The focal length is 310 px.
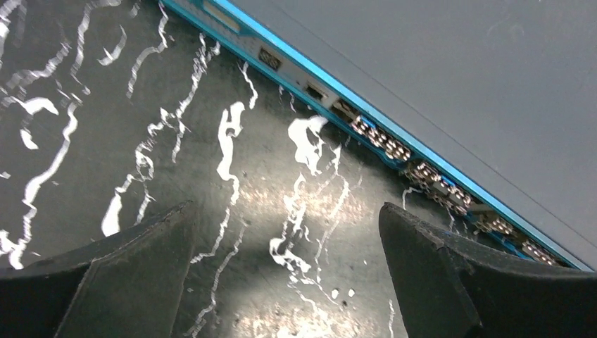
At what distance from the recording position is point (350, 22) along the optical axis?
18.5cm

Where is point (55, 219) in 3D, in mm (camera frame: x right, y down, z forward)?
(-132, 26, 167)

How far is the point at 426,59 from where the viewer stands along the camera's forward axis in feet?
0.645

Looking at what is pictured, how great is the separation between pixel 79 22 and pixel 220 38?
8.5 centimetres

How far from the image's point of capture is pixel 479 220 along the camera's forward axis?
0.221 metres

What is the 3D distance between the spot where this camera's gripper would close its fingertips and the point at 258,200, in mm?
53

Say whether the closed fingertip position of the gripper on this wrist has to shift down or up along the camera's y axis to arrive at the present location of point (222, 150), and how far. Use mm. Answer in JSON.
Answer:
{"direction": "up", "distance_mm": 32}

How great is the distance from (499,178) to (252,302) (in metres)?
0.179

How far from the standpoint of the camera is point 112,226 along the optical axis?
0.571 feet

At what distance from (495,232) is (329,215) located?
13.3 cm

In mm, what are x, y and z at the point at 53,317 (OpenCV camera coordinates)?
(-48, 29, 60)

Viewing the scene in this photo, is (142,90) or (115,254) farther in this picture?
(142,90)

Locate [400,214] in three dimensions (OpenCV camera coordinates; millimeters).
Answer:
(44, 17, 125)

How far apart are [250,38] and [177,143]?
7.8cm

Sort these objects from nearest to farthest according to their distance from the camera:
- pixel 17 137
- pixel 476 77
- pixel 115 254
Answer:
1. pixel 115 254
2. pixel 17 137
3. pixel 476 77

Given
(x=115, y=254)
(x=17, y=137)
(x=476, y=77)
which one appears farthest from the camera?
(x=476, y=77)

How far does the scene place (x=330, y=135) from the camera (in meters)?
0.218

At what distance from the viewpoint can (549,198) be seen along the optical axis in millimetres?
208

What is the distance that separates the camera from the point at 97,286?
2.85 inches

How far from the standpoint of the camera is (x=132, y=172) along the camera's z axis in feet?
0.592

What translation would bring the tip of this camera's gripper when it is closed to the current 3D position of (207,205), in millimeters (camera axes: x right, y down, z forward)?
(-51, 3, 40)

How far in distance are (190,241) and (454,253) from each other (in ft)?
0.353

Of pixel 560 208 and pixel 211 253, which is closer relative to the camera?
pixel 211 253

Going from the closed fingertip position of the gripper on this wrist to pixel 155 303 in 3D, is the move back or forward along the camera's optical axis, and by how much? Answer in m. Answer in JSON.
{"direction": "back", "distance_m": 0.047}

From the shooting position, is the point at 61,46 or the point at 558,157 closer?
the point at 61,46

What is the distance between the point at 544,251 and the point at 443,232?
0.552ft

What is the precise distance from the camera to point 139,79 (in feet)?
0.618
